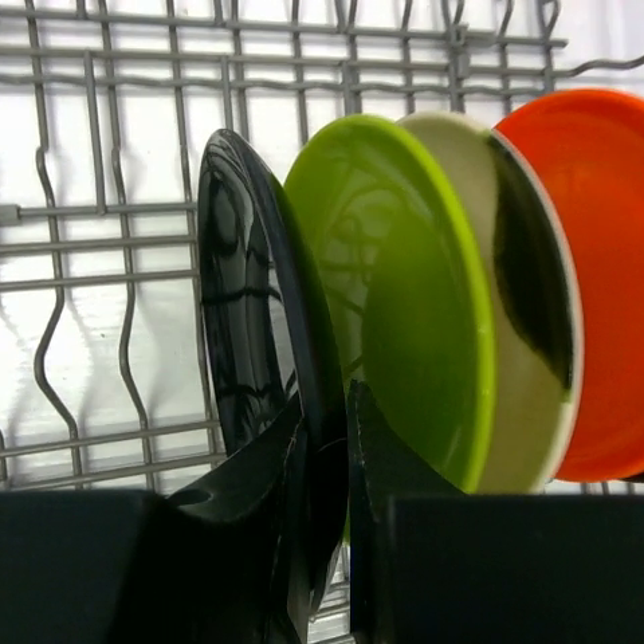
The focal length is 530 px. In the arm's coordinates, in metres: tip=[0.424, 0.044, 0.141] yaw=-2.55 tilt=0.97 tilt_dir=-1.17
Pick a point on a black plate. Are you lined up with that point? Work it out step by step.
Black plate: at (248, 231)
Spot straight below the gripper: (335, 393)
Gap right in the picture ≈ -0.022 m
Gap up in the picture ≈ 0.053 m
Picture right, in the arm's axes = (cos(yaw), sin(yaw)) = (cos(-2.55), sin(-2.55)) = (-0.830, -0.558)
Picture up, in the arm's axes = (-sin(yaw), cos(yaw)) = (0.558, -0.830)
Move = gap right × picture right + gap up × picture up = -0.022 × (-0.830, -0.558) + 0.053 × (0.558, -0.830) = (0.048, -0.032) m
New position = tip + move = (0.424, 0.044) + (0.048, -0.032) = (0.472, 0.012) m
Length of the move = √(0.048² + (-0.032)²) = 0.058 m
Lined up (within 0.02 m)? 0.058 ≥ 0.02, so no
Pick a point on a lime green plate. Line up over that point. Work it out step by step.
Lime green plate: at (376, 207)
Spot straight below the gripper: (335, 393)
Gap right in the picture ≈ 0.015 m
Gap up in the picture ≈ 0.056 m
Picture right, in the arm's axes = (cos(yaw), sin(yaw)) = (cos(-2.55), sin(-2.55)) = (-0.830, -0.558)
Picture up, in the arm's axes = (-sin(yaw), cos(yaw)) = (0.558, -0.830)
Move = gap right × picture right + gap up × picture up = 0.015 × (-0.830, -0.558) + 0.056 × (0.558, -0.830) = (0.019, -0.055) m
New position = tip + move = (0.424, 0.044) + (0.019, -0.055) = (0.443, -0.011) m
Length of the move = √(0.019² + (-0.055)²) = 0.058 m
Lined up to begin with (within 0.02 m)? 0.058 ≥ 0.02, so no
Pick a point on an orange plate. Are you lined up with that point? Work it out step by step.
Orange plate: at (639, 188)
Spot straight below the gripper: (335, 393)
Gap right in the picture ≈ 0.108 m
Gap up in the picture ≈ 0.068 m
Picture right, in the arm's axes = (cos(yaw), sin(yaw)) = (cos(-2.55), sin(-2.55)) = (-0.830, -0.558)
Picture up, in the arm's axes = (-sin(yaw), cos(yaw)) = (0.558, -0.830)
Move = gap right × picture right + gap up × picture up = 0.108 × (-0.830, -0.558) + 0.068 × (0.558, -0.830) = (-0.052, -0.117) m
New position = tip + move = (0.424, 0.044) + (-0.052, -0.117) = (0.372, -0.073) m
Length of the move = √((-0.052)² + (-0.117)²) = 0.128 m
Lined up (within 0.02 m)? 0.128 ≥ 0.02, so no
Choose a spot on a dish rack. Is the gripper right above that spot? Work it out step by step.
Dish rack: at (75, 110)
Spot straight below the gripper: (335, 393)
Gap right in the picture ≈ -0.093 m
Gap up in the picture ≈ 0.119 m
Picture right, in the arm's axes = (cos(yaw), sin(yaw)) = (cos(-2.55), sin(-2.55)) = (-0.830, -0.558)
Picture up, in the arm's axes = (-sin(yaw), cos(yaw)) = (0.558, -0.830)
Move = gap right × picture right + gap up × picture up = -0.093 × (-0.830, -0.558) + 0.119 × (0.558, -0.830) = (0.144, -0.047) m
New position = tip + move = (0.424, 0.044) + (0.144, -0.047) = (0.568, -0.003) m
Length of the move = √(0.144² + (-0.047)²) = 0.151 m
Lined up (within 0.02 m)? 0.151 ≥ 0.02, so no
